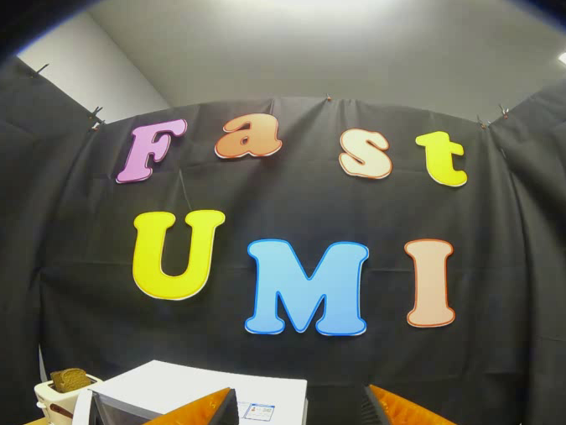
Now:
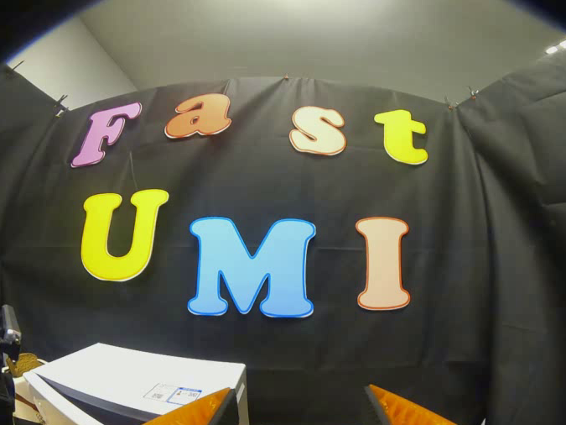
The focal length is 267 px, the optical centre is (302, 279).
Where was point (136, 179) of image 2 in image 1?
[189, 198]
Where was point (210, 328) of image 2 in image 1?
[267, 346]
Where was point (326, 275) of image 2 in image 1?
[378, 296]
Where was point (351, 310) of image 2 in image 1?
[402, 328]
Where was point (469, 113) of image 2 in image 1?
[502, 133]
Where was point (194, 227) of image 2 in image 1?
[251, 248]
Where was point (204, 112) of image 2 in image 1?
[253, 133]
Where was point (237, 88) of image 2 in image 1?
[282, 108]
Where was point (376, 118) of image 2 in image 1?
[418, 140]
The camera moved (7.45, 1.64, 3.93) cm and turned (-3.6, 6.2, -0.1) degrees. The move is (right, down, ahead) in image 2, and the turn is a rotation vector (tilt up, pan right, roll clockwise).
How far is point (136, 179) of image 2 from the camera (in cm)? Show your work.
In image 1: (189, 198)
Lens distortion: too large to triangulate
Depth ≈ 65.7 cm
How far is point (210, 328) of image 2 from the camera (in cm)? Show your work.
In image 1: (267, 346)
Lens distortion: too large to triangulate
Depth ≈ 69.2 cm
